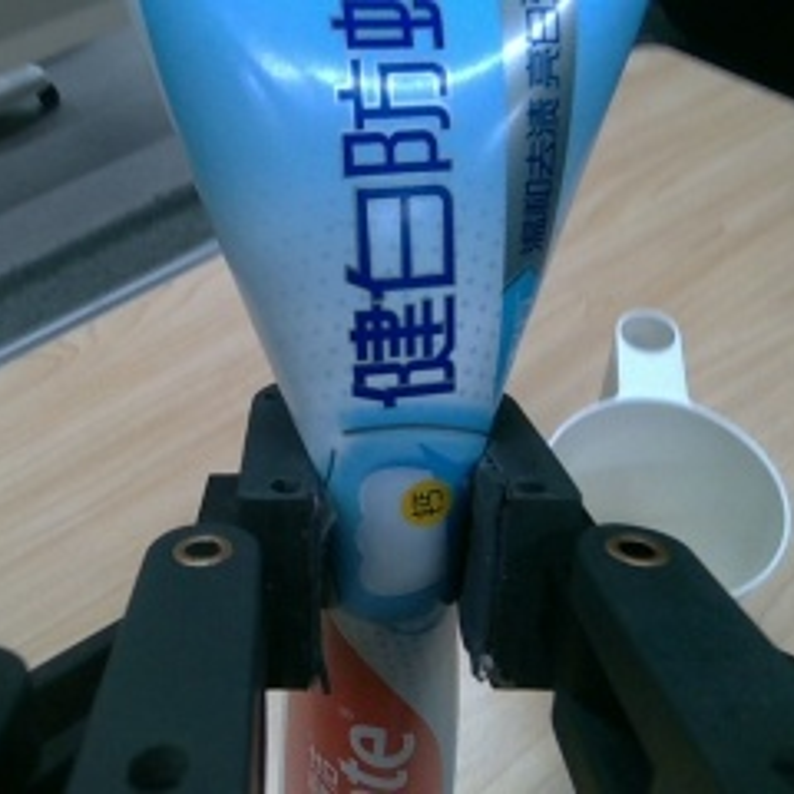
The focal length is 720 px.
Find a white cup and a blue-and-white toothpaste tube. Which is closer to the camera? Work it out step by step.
White cup: pixel (673, 471), depth: about 27.3 cm
Blue-and-white toothpaste tube: pixel (388, 120), depth: about 7.1 cm
Compare the depths: 7.1 < 27.3
Answer: blue-and-white toothpaste tube
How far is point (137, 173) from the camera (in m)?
1.65
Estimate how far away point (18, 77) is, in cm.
177.1
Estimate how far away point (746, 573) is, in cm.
24.1
